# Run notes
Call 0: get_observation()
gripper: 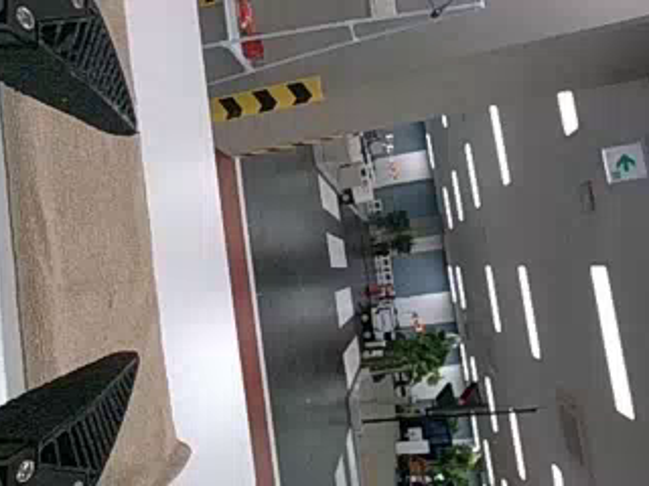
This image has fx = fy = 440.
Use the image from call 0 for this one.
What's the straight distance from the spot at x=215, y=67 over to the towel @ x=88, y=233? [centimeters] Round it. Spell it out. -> two hundred nineteen centimetres
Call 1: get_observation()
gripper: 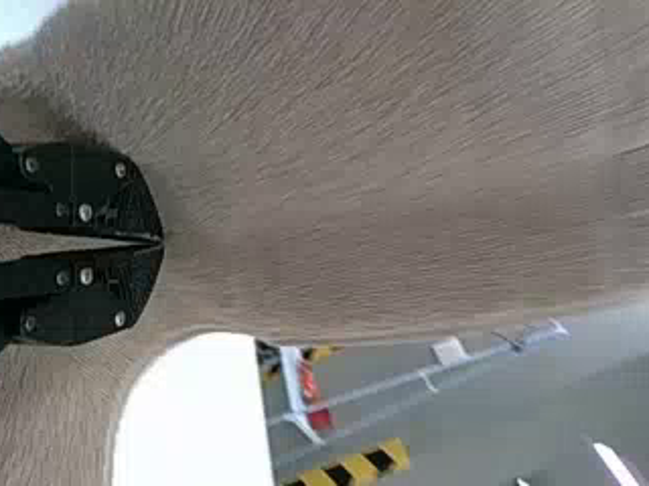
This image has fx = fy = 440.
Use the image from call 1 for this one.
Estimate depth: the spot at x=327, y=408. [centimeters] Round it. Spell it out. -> one hundred ninety-three centimetres
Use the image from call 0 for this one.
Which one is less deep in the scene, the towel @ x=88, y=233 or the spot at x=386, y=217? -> the towel @ x=88, y=233
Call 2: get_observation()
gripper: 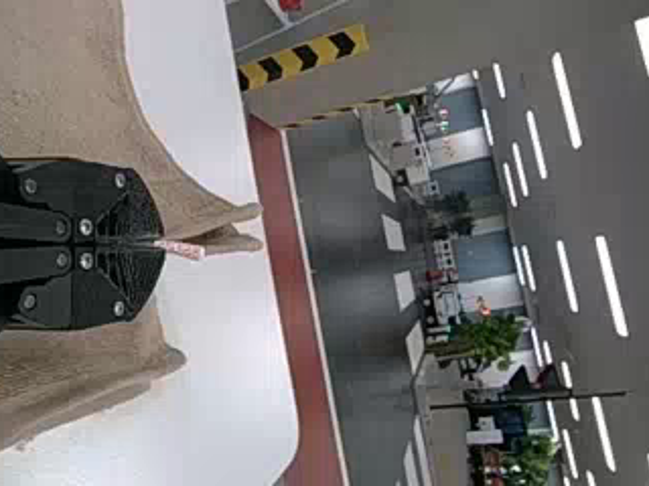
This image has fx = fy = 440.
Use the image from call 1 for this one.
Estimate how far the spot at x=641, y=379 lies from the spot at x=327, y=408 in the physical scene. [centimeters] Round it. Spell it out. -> one hundred thirty-five centimetres
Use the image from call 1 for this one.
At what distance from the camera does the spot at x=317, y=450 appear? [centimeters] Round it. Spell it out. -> one hundred ninety-six centimetres
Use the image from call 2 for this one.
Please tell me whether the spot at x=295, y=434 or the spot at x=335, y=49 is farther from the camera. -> the spot at x=335, y=49
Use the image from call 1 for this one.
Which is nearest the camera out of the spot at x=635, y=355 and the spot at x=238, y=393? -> the spot at x=238, y=393
